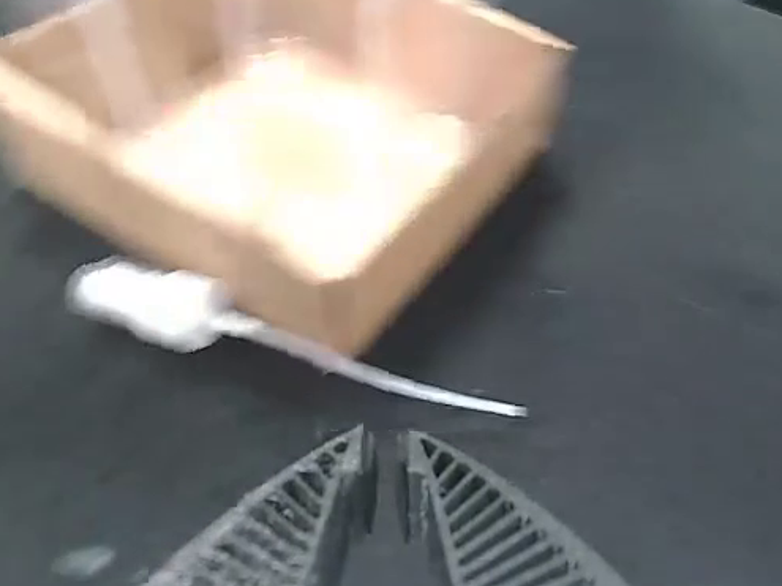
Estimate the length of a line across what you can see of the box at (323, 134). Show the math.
Real size ≈ 18.2 cm
Opposite edges: (72, 9), (483, 215)
Size in pixels = √((483 - 72)² + (215 - 9)²) = 460 px
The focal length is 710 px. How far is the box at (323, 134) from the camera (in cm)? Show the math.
Depth = focal length · real size / size in pixels = 710 · 18.2 / 460 = 28.1 cm
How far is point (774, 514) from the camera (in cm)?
22.2
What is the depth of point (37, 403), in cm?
23.0
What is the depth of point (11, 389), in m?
0.233
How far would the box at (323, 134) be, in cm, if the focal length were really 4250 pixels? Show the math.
Depth = focal length · real size / size in pixels = 4250 · 18.2 / 460 = 168.2 cm
